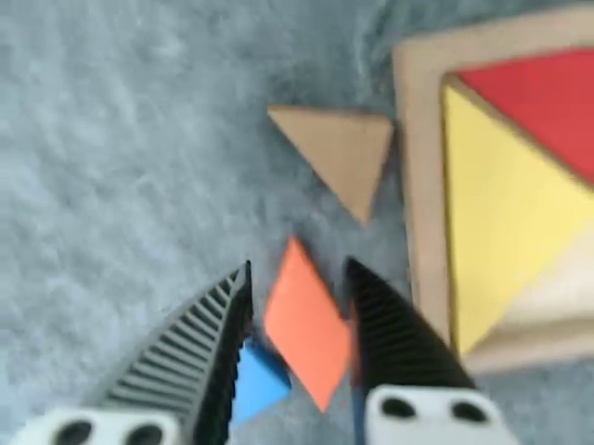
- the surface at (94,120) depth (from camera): 11.4 centimeters
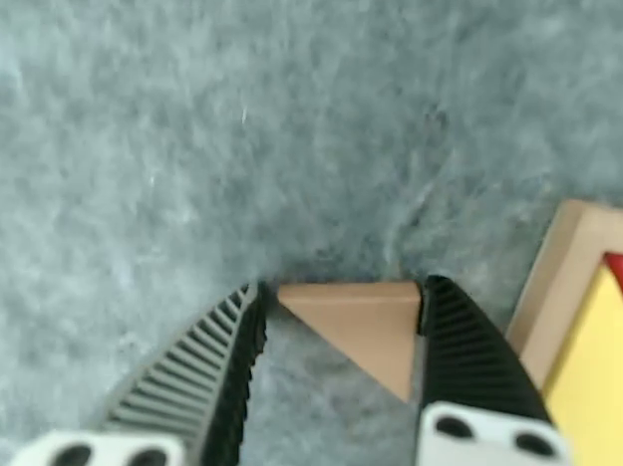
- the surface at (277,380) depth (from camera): 11.6 centimeters
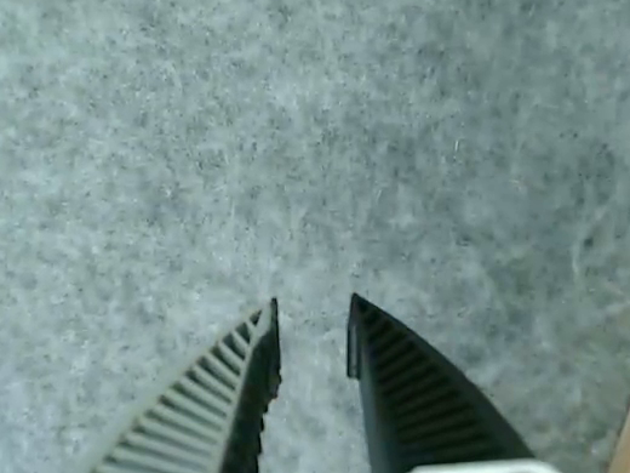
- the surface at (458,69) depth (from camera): 14.2 centimeters
